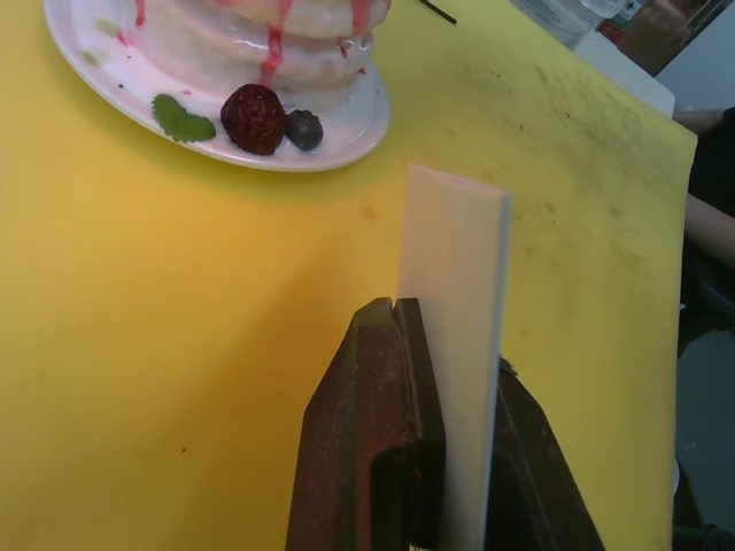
Tell me the distance from the viewpoint to pixel (535, 94). In cm, please.
Answer: 27.7 centimeters
Judging from the image, how far is pixel (535, 94) from pixel (632, 269)? In cm, please.
Answer: 12.6 centimeters
closest to cam between pixel (634, 214) and pixel (244, 24)?
Answer: pixel (244, 24)
Check the photo: how much farther is pixel (632, 269) than pixel (78, 33)? In cm, please.
Answer: 9.5 centimeters
Measure how far pixel (23, 41) and pixel (78, 33) are from each other. In cm, please.
Answer: 2.3 centimeters
Pixel (634, 214) from pixel (204, 125), distance? In cm, please.
Answer: 23.1 centimeters
What depth would a depth sensor at the camera report for pixel (204, 125)? In cm, please.
Answer: 12.1 centimeters
Tell me how far into the scene pixel (23, 41) sits, measured from the camera. In cm, please.
Answer: 13.0 centimeters
